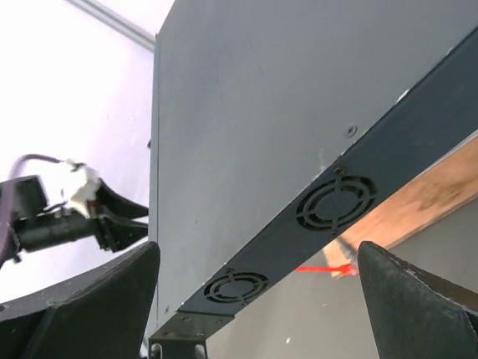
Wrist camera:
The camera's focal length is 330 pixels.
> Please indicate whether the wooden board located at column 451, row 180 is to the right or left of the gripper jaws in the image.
right
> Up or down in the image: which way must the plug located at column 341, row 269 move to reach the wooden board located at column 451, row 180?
up
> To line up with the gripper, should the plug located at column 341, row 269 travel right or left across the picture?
left
